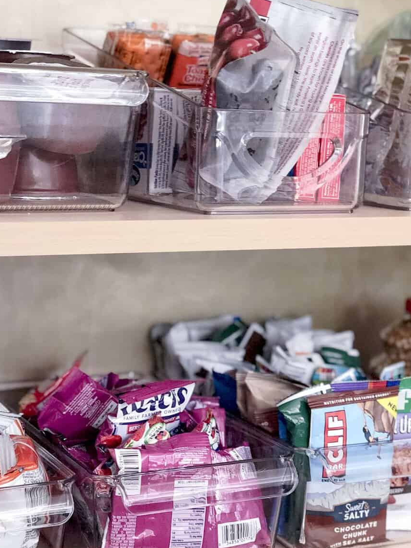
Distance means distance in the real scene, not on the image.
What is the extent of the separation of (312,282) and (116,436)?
532mm

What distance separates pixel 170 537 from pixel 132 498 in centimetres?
6

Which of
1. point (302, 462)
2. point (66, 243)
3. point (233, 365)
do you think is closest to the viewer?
point (66, 243)

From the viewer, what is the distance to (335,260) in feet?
4.47

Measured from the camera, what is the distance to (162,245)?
84 cm

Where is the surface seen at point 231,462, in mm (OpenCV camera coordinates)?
(27, 197, 903)

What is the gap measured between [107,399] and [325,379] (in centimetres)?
32

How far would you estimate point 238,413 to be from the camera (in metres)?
1.07

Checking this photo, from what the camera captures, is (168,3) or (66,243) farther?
(168,3)

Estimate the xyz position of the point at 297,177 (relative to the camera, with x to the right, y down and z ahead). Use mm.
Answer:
(96, -101, 919)

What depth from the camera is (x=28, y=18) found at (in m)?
1.12

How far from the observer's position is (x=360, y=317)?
1.39 meters

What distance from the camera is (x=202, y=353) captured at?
3.81 ft

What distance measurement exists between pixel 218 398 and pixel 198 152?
1.05 feet

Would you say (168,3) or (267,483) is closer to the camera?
(267,483)

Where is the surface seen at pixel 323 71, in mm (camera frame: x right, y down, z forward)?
(119, -205, 891)

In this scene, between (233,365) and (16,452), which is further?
(233,365)

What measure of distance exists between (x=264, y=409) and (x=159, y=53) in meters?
0.44

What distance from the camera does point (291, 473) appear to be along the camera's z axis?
3.08ft

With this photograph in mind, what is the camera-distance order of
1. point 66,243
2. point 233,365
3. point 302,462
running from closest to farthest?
point 66,243, point 302,462, point 233,365

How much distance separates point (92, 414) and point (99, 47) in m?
0.47

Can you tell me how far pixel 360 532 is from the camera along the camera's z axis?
100 centimetres

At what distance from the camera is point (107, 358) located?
1233 millimetres
